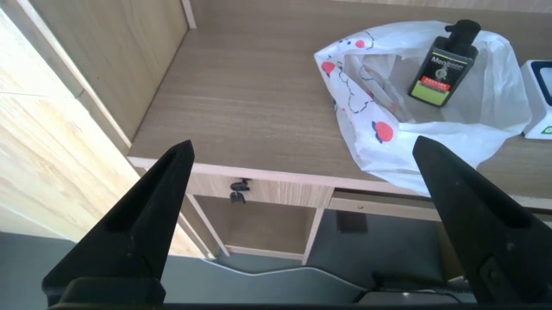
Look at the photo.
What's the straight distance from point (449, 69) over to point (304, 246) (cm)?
69.2 cm

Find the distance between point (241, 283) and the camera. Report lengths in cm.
100.2 cm

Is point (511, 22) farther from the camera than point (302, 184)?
yep

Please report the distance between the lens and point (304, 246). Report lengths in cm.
94.5 cm

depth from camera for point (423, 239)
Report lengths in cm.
108.2 cm

